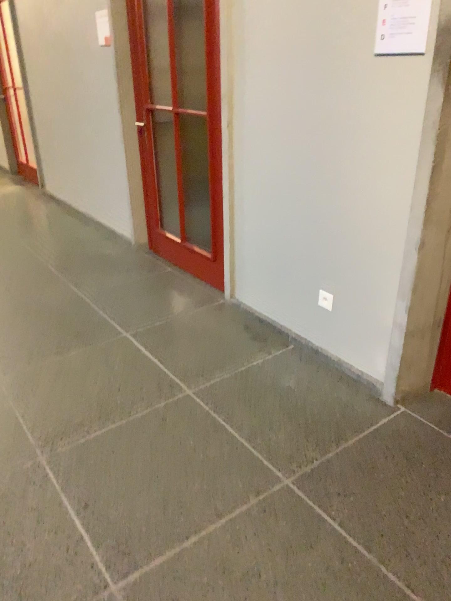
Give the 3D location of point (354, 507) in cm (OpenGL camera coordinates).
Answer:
(45, -74, -172)

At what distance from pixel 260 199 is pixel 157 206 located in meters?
1.43

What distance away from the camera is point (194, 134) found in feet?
12.8

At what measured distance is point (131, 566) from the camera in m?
1.54

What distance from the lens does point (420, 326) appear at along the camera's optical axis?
80.8 inches

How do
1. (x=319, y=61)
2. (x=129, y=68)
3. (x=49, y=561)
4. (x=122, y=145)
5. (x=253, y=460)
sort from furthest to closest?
(x=122, y=145) > (x=129, y=68) > (x=319, y=61) > (x=253, y=460) > (x=49, y=561)

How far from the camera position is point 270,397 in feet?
7.55

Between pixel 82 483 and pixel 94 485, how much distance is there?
0.05 m

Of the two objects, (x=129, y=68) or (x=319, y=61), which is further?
(x=129, y=68)

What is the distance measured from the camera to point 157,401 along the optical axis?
7.50 feet

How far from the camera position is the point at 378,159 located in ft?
6.44

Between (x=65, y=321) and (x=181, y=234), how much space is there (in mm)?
1304

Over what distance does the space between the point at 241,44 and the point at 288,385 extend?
65.5 inches

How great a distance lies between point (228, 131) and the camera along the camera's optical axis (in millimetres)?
2660

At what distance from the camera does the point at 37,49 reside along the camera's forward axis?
4.77m

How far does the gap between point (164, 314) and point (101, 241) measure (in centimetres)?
154

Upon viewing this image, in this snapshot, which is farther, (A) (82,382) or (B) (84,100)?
(B) (84,100)

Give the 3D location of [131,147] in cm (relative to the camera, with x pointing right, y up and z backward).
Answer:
(-69, 108, -367)

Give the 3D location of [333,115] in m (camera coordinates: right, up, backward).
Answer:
(0.46, 0.75, -2.08)

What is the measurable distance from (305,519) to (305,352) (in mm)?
1046

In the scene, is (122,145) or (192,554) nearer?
(192,554)

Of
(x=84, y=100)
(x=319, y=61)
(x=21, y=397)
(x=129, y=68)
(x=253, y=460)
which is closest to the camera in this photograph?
(x=253, y=460)

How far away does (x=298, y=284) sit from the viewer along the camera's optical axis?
2.57 m
